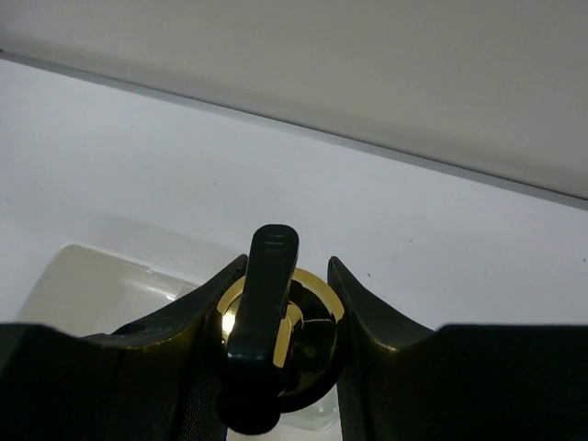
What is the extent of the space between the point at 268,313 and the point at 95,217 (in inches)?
17.23

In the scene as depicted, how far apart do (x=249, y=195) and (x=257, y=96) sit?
0.457 ft

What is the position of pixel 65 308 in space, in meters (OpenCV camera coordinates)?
(-0.231, 0.088, 0.348)

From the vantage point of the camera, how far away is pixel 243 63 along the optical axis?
1.437 feet

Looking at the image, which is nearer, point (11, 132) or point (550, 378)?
point (550, 378)

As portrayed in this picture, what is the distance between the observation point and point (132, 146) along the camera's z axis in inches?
19.26

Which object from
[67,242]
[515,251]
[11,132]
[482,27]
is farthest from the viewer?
[11,132]

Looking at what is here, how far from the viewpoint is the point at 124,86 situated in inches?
21.27

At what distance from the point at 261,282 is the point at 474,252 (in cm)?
37.5

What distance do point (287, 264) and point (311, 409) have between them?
0.30 m

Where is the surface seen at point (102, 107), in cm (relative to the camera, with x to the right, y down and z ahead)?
(-29.2, -16.1, 52.1)

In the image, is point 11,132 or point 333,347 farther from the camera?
point 11,132

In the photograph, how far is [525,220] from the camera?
0.42 meters

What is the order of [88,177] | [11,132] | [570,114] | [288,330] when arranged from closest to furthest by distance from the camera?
1. [288,330]
2. [570,114]
3. [88,177]
4. [11,132]

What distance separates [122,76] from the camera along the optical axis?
1.793ft

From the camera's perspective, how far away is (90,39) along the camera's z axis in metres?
0.49

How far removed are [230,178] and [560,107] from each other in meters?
0.37

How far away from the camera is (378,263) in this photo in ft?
1.33

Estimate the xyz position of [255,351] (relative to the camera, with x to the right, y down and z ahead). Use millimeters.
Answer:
(-10, 29, 79)

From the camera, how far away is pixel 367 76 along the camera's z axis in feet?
1.29

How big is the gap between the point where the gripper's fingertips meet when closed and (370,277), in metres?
0.27

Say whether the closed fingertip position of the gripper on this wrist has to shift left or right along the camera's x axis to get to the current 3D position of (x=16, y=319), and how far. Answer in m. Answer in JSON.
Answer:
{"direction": "left", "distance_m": 0.238}

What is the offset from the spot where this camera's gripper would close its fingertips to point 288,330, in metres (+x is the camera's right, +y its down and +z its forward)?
(0.002, 0.008, -0.063)

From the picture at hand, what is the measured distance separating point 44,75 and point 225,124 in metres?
0.32

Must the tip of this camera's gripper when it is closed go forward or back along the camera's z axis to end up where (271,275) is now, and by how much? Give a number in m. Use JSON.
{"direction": "back", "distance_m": 0.052}

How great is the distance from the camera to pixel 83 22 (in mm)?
467

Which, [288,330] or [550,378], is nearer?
[550,378]
